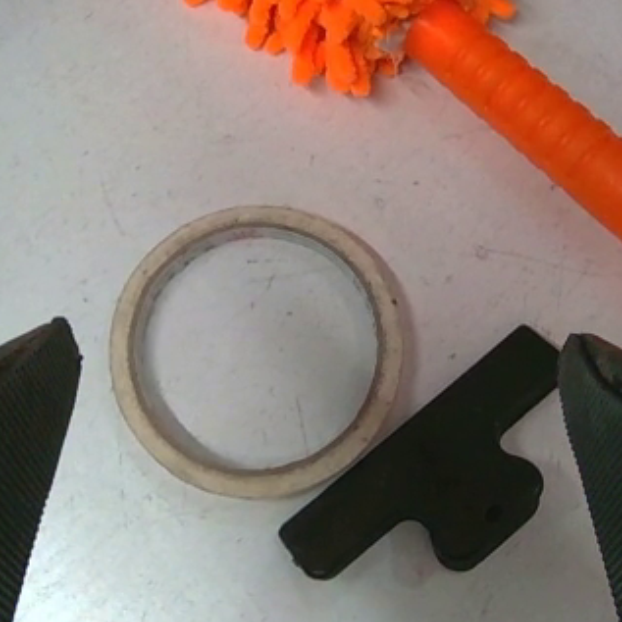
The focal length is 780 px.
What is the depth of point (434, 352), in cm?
24.9
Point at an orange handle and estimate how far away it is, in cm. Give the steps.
Position in the image: (570, 144)
Edges: (567, 190), (613, 132)
Apparent size = sqrt((613 - 567)^2 + (190 - 132)^2) = 74 px
Physical size: about 2.2 cm
Depth = focal length * physical size / apparent size = 780 * 2.2 / 74 = 23.2 cm
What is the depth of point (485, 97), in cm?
25.3
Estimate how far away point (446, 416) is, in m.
0.235
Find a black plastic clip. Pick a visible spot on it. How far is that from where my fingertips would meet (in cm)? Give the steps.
Where the fingertips would meet: at (317, 346), depth: about 14.9 cm
Black plastic clip: at (442, 473), depth: about 22.7 cm
Forward = object depth - fingertip depth = 22.7 - 14.9 = 7.8 cm
Right of the fingertips: about 3.6 cm
Down from the fingertips: about 4.6 cm
Straight-line distance = sqrt(forward^2 + right^2 + down^2) = sqrt(7.8^2 + 3.6^2 + 4.6^2) = 9.7 cm
